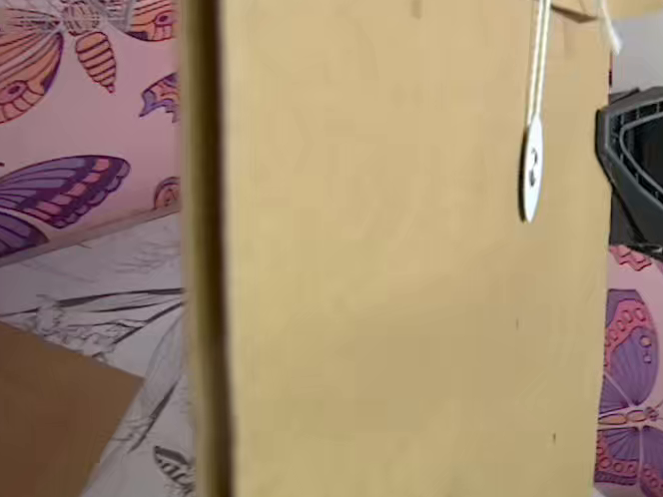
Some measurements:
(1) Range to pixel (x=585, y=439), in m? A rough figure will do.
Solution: Roughly 0.24 metres from the viewpoint.
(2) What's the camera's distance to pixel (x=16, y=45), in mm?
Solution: About 647 millimetres from the camera.
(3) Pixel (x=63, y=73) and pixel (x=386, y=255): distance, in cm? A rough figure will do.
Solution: Roughly 69 centimetres in a straight line.
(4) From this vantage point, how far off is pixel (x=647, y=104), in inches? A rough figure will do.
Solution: Close to 10 inches.
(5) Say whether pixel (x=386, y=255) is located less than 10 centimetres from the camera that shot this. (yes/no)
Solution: yes
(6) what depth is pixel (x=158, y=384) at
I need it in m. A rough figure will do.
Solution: Close to 0.69 metres.
